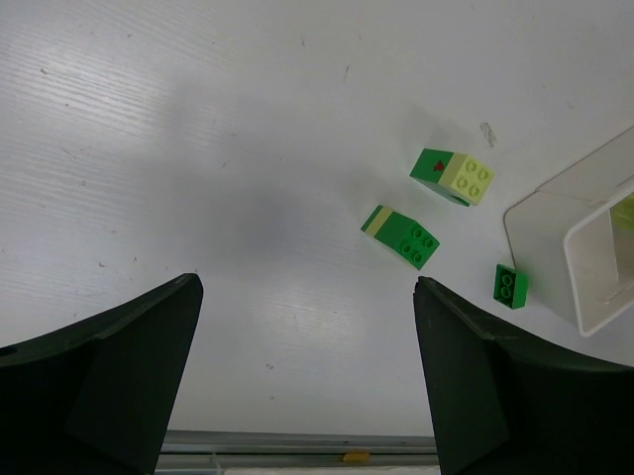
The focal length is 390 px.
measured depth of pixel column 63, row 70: 276 millimeters.
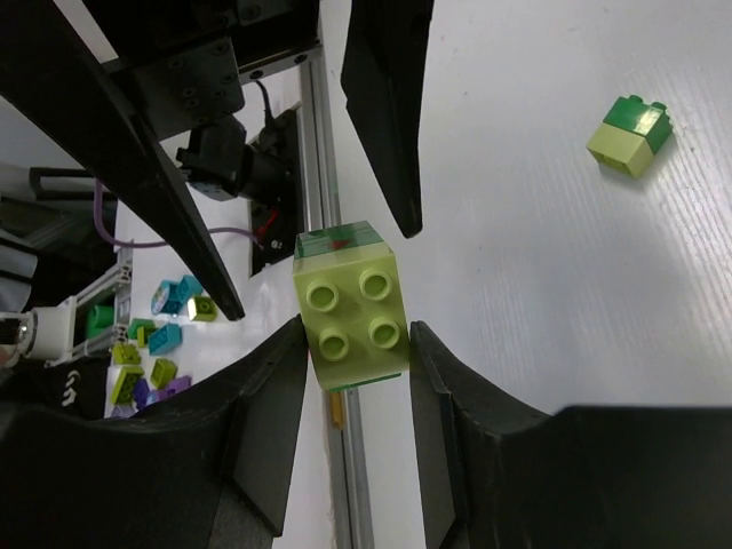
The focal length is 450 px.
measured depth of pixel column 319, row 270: 133 millimeters.
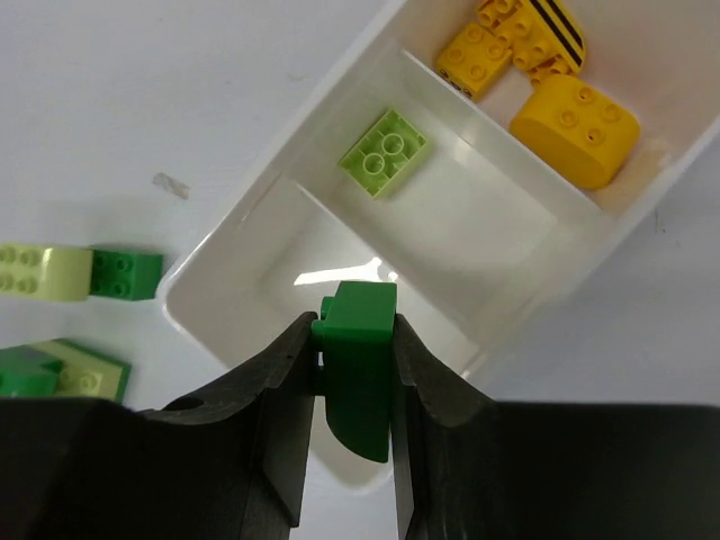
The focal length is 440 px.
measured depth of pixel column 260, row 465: 71 millimeters.
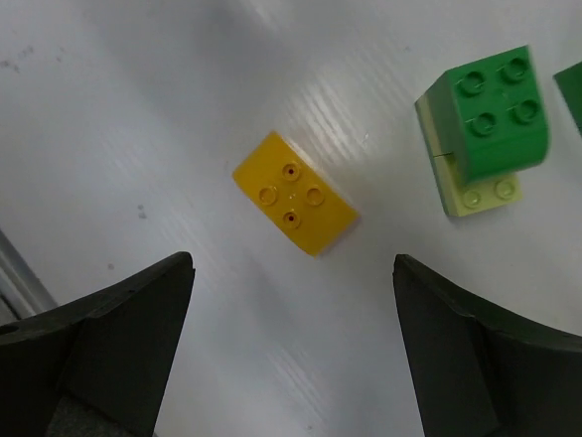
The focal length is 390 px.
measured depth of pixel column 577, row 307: 210 millimeters.
